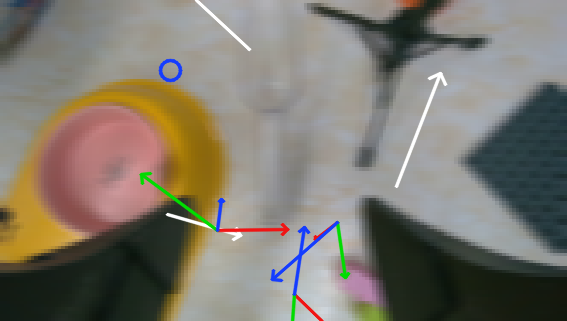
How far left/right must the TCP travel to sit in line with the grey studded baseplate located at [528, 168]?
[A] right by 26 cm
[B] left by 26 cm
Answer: A
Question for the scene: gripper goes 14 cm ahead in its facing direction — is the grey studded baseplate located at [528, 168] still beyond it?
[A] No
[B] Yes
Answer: A
